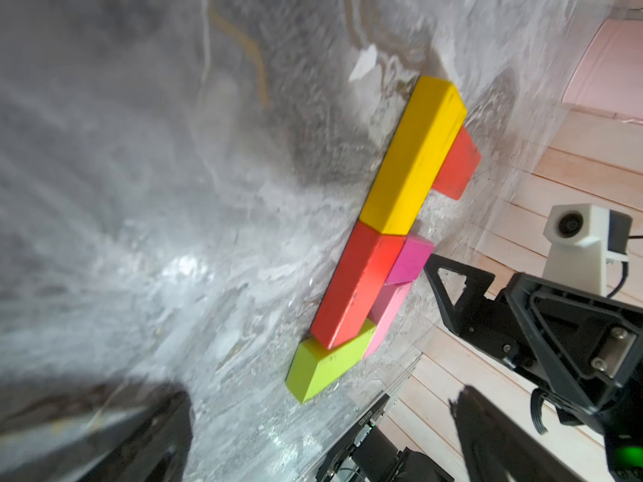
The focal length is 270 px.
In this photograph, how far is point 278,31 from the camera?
6.0cm

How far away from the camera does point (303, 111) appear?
74 millimetres

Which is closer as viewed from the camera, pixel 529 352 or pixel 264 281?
pixel 264 281

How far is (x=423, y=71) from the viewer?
0.348 feet

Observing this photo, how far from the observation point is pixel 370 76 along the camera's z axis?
87mm

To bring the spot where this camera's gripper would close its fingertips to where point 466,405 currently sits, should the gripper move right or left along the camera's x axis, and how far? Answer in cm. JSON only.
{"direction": "right", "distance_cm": 4.7}

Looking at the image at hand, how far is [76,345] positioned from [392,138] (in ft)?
0.38

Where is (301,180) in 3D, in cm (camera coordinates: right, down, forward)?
(-0.6, -1.8, 8.6)

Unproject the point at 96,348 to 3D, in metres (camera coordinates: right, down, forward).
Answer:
(-0.053, 0.024, 0.064)

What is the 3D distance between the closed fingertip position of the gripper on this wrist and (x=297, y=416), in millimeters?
118

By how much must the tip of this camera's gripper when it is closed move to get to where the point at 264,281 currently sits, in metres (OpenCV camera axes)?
(-0.022, -0.039, 0.002)

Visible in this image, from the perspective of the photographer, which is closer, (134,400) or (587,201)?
(134,400)

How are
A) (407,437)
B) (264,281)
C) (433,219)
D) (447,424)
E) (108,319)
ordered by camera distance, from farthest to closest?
1. (407,437)
2. (447,424)
3. (433,219)
4. (264,281)
5. (108,319)

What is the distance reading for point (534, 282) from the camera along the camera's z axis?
0.527 feet

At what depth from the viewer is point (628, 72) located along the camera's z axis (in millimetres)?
314

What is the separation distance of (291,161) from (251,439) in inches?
5.92

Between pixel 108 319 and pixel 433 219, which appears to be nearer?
pixel 108 319

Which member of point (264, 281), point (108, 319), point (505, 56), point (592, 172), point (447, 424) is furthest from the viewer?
point (447, 424)

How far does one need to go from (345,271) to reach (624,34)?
0.46 meters

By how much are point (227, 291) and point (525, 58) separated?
234 mm

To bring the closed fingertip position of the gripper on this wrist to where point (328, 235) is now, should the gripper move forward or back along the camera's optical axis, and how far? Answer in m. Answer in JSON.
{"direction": "forward", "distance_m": 0.018}

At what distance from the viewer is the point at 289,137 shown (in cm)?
7.5

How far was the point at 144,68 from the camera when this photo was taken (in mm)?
47

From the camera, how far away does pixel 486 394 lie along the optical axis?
2.008 feet

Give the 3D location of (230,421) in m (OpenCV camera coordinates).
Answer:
(-0.043, 0.079, 0.126)

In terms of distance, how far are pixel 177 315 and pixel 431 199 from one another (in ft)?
0.53

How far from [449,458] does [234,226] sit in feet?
2.76
